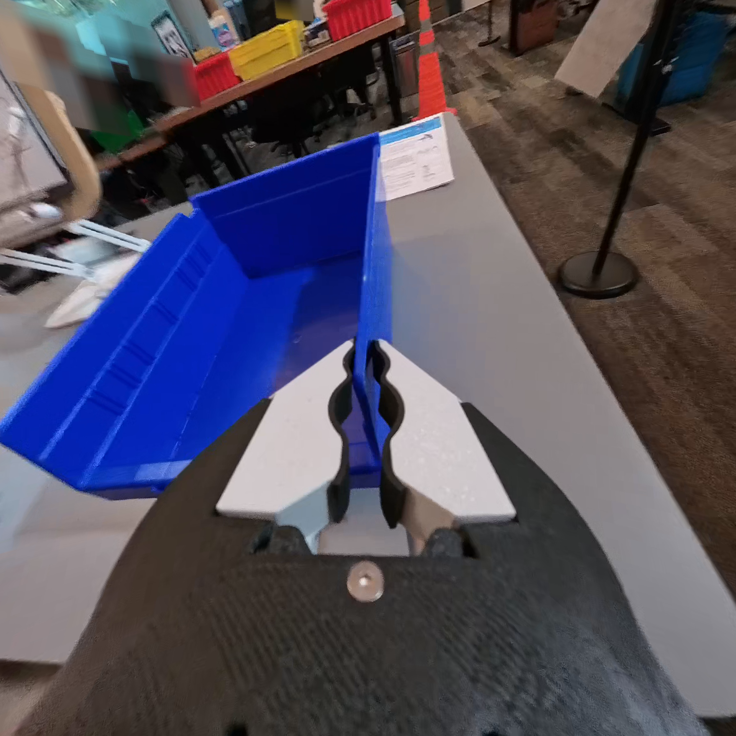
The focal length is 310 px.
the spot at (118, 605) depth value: 2.0 in.
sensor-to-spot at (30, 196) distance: 13.2 in.
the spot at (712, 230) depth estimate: 44.1 in.
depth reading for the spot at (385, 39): 56.7 in.
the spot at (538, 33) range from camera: 116.8 in.
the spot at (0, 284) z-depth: 25.3 in.
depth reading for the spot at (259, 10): 71.0 in.
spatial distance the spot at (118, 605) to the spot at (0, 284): 37.7 in.
